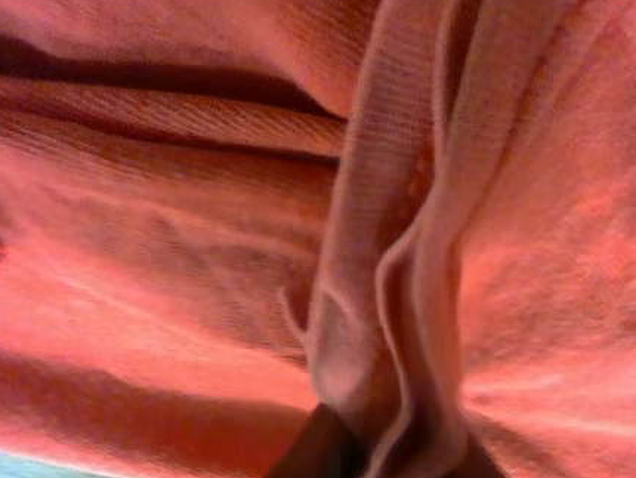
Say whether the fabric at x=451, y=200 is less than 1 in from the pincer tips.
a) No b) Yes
a
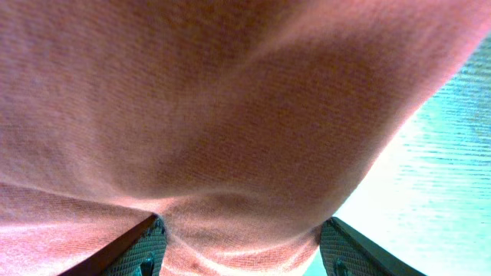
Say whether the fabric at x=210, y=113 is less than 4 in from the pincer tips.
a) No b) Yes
b
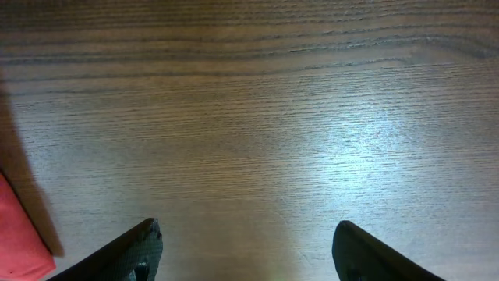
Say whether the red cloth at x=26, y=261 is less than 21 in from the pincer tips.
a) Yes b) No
a
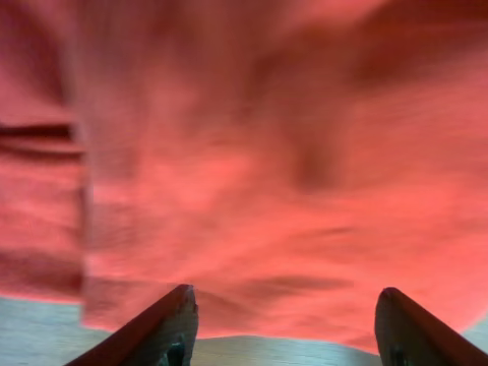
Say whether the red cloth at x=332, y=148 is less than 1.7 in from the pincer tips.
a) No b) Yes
a
